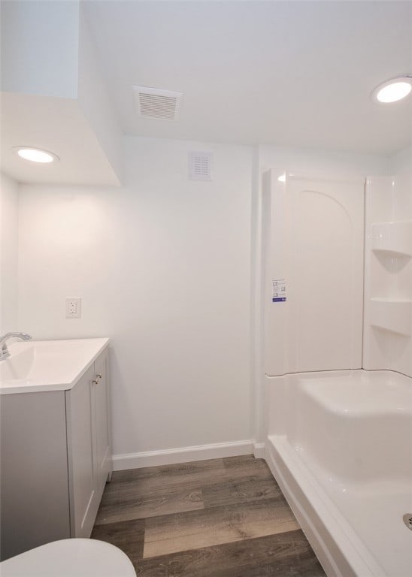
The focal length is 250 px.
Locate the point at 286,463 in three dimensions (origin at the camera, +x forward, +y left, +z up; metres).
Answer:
(1.59, -0.51, -1.11)

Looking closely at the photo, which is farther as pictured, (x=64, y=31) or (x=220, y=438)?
(x=220, y=438)

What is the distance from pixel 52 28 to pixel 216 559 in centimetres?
239

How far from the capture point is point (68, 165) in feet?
4.72

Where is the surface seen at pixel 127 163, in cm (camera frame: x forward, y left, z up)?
(179, 56, 90)

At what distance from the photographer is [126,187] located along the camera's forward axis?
5.88 ft

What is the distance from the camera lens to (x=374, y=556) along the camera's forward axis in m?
1.04

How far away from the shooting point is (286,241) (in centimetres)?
185

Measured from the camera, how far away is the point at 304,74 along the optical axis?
4.04 feet

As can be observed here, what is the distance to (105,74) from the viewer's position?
125 centimetres

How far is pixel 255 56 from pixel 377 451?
2.26 meters

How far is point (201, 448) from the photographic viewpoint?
6.37 ft

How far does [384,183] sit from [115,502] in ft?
9.65

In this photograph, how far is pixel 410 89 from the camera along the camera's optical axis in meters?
1.33

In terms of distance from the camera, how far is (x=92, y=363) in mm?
1344

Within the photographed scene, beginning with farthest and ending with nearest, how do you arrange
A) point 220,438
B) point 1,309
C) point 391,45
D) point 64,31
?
point 220,438, point 1,309, point 391,45, point 64,31

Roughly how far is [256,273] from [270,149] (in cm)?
95

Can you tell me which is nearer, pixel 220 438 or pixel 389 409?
pixel 389 409

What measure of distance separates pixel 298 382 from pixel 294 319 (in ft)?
1.59

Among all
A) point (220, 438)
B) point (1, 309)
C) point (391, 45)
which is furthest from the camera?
point (220, 438)

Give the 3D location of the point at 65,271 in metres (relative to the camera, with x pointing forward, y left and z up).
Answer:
(1.75, 0.98, 0.12)

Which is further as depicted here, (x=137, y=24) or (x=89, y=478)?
(x=89, y=478)

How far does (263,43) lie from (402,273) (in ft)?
5.79
